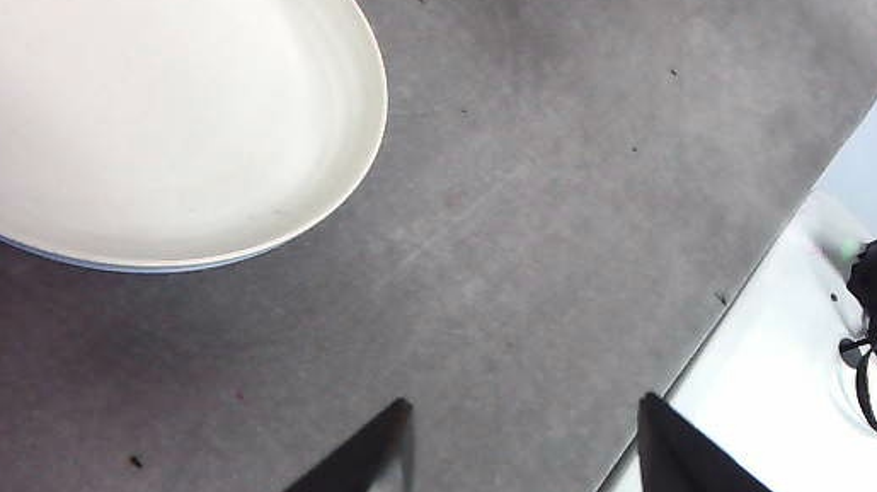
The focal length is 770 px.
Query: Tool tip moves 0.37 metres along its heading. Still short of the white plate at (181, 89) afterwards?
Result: No.
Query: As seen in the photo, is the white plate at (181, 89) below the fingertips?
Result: No.
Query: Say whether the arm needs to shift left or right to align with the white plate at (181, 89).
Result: left
